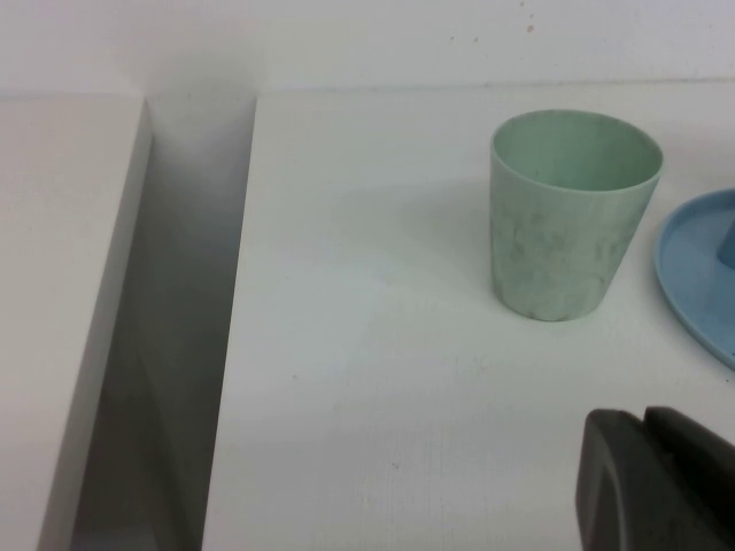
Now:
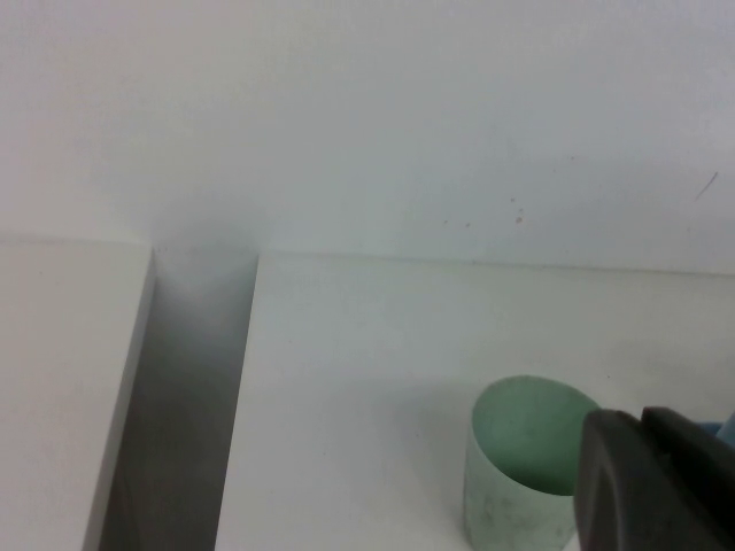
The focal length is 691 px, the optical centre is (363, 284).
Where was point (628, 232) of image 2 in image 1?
[648, 32]
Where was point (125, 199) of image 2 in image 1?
[110, 38]
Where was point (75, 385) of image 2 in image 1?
[73, 209]
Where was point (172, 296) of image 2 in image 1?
[171, 154]
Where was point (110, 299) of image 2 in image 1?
[104, 141]
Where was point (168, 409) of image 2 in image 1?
[181, 287]
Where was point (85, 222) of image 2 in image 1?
[71, 71]
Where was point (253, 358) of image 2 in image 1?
[257, 177]
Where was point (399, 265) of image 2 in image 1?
[405, 96]
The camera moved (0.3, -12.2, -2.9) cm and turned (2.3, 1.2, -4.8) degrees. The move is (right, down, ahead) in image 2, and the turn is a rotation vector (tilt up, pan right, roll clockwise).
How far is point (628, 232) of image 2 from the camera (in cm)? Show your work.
Same point in image 1: (648, 32)
Lens distortion: small
Corrected for the turn = (648, 32) rotated by (-2.3, -1.2, 4.8) degrees = (646, 88)
Parallax in y = 88 − 232 = -144 px
Pixels from centre = 88 − 284 = -196 px
Depth = (focal length × move down − pixels from centre × move ahead) / parallax = (691 × (-12.2) − (-196) × (-2.9)) / (-144) = (-8430.2 − 568.4) / (-144) = -8998.6 / (-144) = 62.5 cm
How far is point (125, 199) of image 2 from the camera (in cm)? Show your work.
Same point in image 1: (110, 38)
Lens distortion: small
Corrected for the turn = (110, 38) rotated by (-2.3, -1.2, 4.8) degrees = (117, 46)
Parallax in y = 46 − 199 = -153 px
Pixels from centre = 46 − 284 = -238 px
Depth = (focal length × move down − pixels from centre × move ahead) / parallax = (691 × (-12.2) − (-238) × (-2.9)) / (-153) = (-8430.2 − 690.2) / (-153) = -9120.4 / (-153) = 59.6 cm
